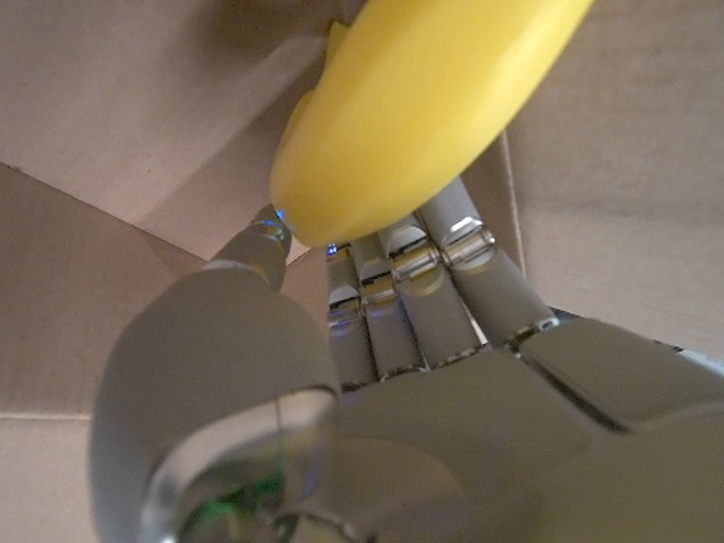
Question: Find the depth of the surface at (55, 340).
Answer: 142 millimetres.

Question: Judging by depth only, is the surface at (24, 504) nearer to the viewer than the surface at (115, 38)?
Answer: Yes.

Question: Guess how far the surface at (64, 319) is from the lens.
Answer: 150 millimetres.

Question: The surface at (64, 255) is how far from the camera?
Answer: 165 millimetres.

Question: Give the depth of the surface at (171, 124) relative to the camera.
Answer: 183 millimetres.

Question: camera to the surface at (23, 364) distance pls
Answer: 127 millimetres.

